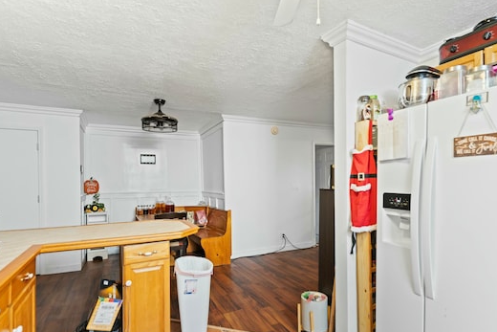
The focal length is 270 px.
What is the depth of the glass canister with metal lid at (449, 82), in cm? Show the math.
Edge pixels: (451, 66), (451, 96)
Real span ~ 16.9 cm
Span in the image = 96 - 66 = 30 px
Depth = focal length * real span / span in the image = 270 * 16.9 / 30 = 152.1 cm
